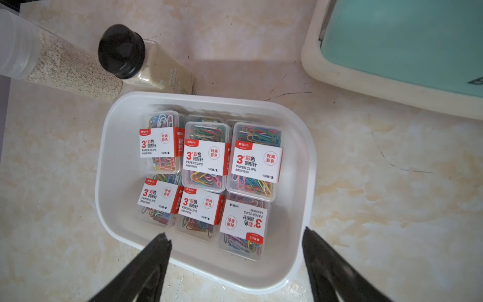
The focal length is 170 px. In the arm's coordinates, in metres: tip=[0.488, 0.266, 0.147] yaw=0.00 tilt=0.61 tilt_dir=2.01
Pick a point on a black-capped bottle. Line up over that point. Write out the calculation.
Black-capped bottle: at (121, 51)
Where the gripper would land: (263, 202)
Error right in the picture ~ -0.119 m
Error up in the picture ~ 0.137 m
Picture right, in the arm's axes = (cos(yaw), sin(yaw)) = (cos(0.00), sin(0.00)) = (1.000, 0.000)
Picture up, in the arm's axes = (-sin(yaw), cos(yaw)) = (0.000, 1.000)
Move = error right * picture right + error up * picture up = -0.119 * (1.000, 0.000) + 0.137 * (0.000, 1.000) = (-0.119, 0.137) m
Target = tip + move = (0.488, 0.266) + (-0.119, 0.137) = (0.369, 0.403) m
Length of the move = sqrt((-0.119)**2 + 0.137**2) = 0.181 m
Lined up already (within 0.02 m)? 0.181 >= 0.02, so no
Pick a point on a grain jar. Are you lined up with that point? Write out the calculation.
Grain jar: at (52, 65)
Where the gripper would land: (263, 202)
Error right in the picture ~ -0.244 m
Error up in the picture ~ 0.149 m
Picture right, in the arm's axes = (cos(yaw), sin(yaw)) = (cos(0.00), sin(0.00)) = (1.000, 0.000)
Picture up, in the arm's axes = (-sin(yaw), cos(yaw)) = (0.000, 1.000)
Move = error right * picture right + error up * picture up = -0.244 * (1.000, 0.000) + 0.149 * (0.000, 1.000) = (-0.244, 0.149) m
Target = tip + move = (0.488, 0.266) + (-0.244, 0.149) = (0.244, 0.415) m
Length of the move = sqrt((-0.244)**2 + 0.149**2) = 0.286 m
Lined up (within 0.02 m)? 0.286 >= 0.02, so no
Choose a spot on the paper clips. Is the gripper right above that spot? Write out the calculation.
Paper clips: at (206, 156)
Where the gripper would land: (263, 202)
Error right in the picture ~ -0.059 m
Error up in the picture ~ 0.048 m
Picture right, in the arm's axes = (cos(yaw), sin(yaw)) = (cos(0.00), sin(0.00)) = (1.000, 0.000)
Picture up, in the arm's axes = (-sin(yaw), cos(yaw)) = (0.000, 1.000)
Move = error right * picture right + error up * picture up = -0.059 * (1.000, 0.000) + 0.048 * (0.000, 1.000) = (-0.059, 0.048) m
Target = tip + move = (0.488, 0.266) + (-0.059, 0.048) = (0.429, 0.314) m
Length of the move = sqrt((-0.059)**2 + 0.048**2) = 0.076 m
Lined up (within 0.02 m)? 0.076 >= 0.02, so no
